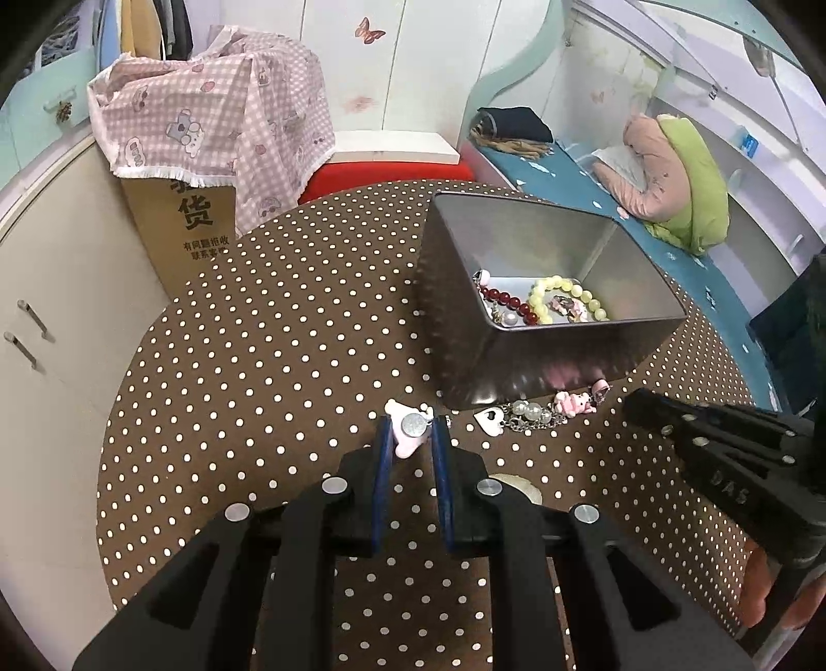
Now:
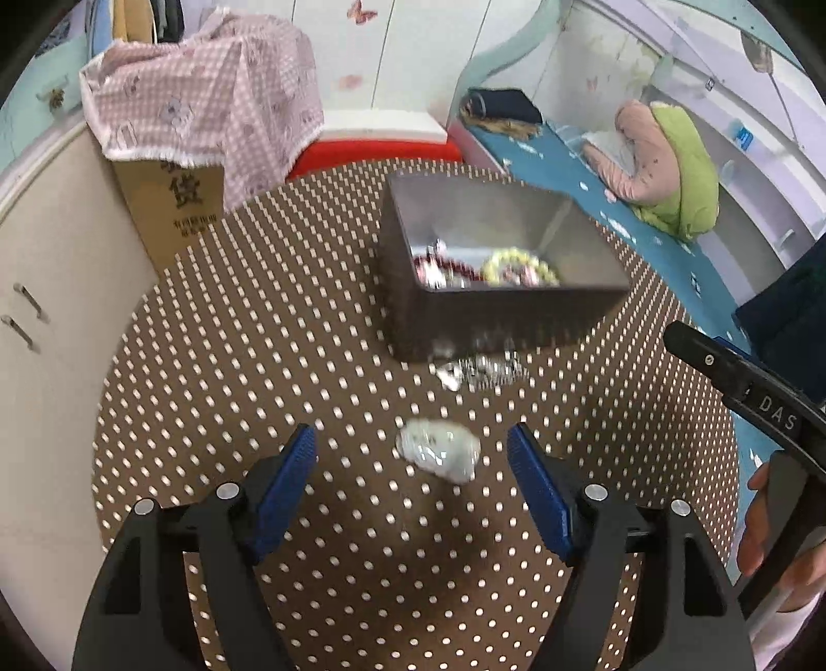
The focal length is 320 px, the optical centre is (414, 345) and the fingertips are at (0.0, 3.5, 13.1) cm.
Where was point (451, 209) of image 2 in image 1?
[493, 234]
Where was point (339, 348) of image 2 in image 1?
[379, 391]
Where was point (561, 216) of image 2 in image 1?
[604, 240]
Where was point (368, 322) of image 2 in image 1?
[411, 361]
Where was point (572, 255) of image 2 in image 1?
[616, 282]
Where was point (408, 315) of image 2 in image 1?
[470, 355]
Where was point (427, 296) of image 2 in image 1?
[499, 334]
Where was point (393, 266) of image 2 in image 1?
[439, 297]
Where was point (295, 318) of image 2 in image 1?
[326, 354]
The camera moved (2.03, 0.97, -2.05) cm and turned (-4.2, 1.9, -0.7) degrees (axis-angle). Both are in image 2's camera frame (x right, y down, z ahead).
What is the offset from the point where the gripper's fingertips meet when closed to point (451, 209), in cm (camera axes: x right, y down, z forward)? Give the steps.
In image 1: (493, 234)
Lens distortion: too large to triangulate
Depth ~ 19.9 cm
Right of the camera ~ 2.5 cm
Down from the camera ~ -9.1 cm
From the fingertips = (right, down, depth) - fingertips = (2.5, -9.1, 19.9) - (0.0, 3.5, 13.1) = (2.5, -12.6, 6.8) cm
Between the fingers? no
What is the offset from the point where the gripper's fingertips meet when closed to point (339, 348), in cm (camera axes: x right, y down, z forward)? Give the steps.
In image 1: (379, 391)
Lens distortion: small
Without the rotation = (379, 391) rotated by (4.2, -1.9, 0.7) degrees = (368, 367)
Parallax in x = 368 - 339 = 29 px
Pixels from centre = 368 - 414 = -46 px
Depth = (focal length * move right - pixels from centre * move ahead) / parallax = (320 * 2.03 - (-46) * (-2.05)) / 29 = (649.6 - 94.3) / 29 = 555.3 / 29 = 19.1 cm
Right of the camera = (x - centre x) * depth / focal length = (339 - 414) * 19.1 / 320 = -4.5 cm
Down from the camera = (y - centre y) * depth / focal length = (348 - 345) * 19.1 / 320 = 0.2 cm
From the fingertips = (right, down, depth) - fingertips = (-4.5, 0.2, 19.1) - (0.0, 3.5, 13.1) = (-4.5, -3.3, 6.0) cm
Between the fingers? no
